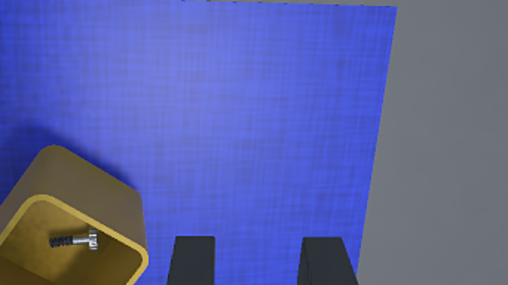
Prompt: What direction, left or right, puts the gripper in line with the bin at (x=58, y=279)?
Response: left

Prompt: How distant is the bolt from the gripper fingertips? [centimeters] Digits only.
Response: 32.5

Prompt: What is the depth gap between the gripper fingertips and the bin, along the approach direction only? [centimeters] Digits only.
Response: 20.6

